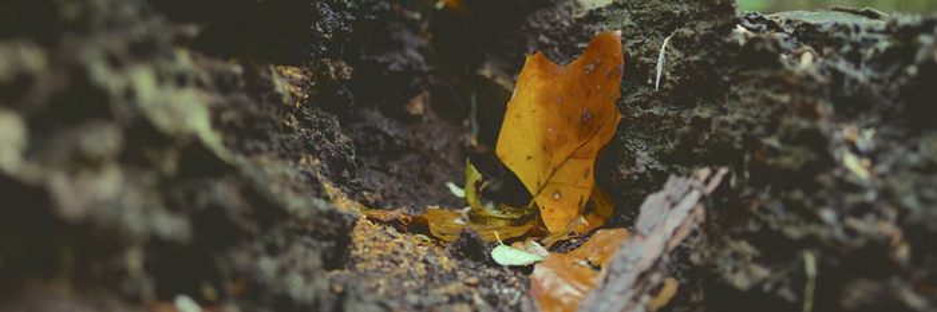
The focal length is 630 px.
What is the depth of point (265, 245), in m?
0.193
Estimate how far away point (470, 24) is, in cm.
35.5
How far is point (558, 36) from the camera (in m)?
0.322
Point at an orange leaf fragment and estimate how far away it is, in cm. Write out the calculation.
Location: (562, 127)
Edge pixels: (544, 224), (592, 39)
Span in the image = sqrt((592 - 544)^2 + (224 - 39)^2) = 191 px
Real span ≈ 8.5 cm
Depth = focal length * real span / span in the image = 630 * 8.5 / 191 = 28.0 cm
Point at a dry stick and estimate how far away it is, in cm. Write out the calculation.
Location: (661, 59)
Edge pixels: (655, 90), (671, 34)
Span in the image = sqrt((671 - 655)^2 + (90 - 34)^2) = 58 px
Real span ≈ 2.5 cm
Depth = focal length * real span / span in the image = 630 * 2.5 / 58 = 27.2 cm
